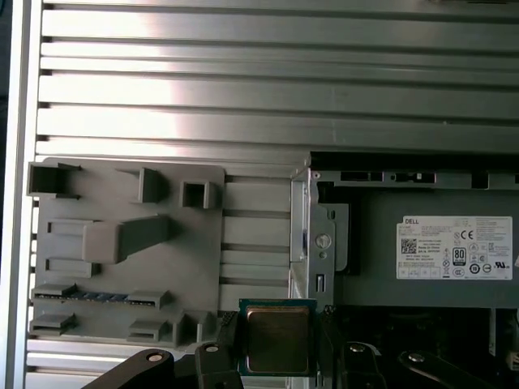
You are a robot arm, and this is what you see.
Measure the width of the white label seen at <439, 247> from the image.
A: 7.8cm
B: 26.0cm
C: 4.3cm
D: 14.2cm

C

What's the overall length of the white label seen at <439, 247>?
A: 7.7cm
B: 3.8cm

A

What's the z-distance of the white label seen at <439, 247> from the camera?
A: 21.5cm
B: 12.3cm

A

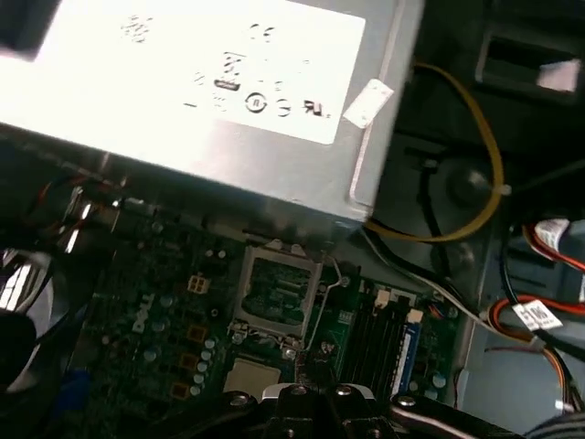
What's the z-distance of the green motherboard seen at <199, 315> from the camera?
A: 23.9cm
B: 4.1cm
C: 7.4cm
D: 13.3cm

A

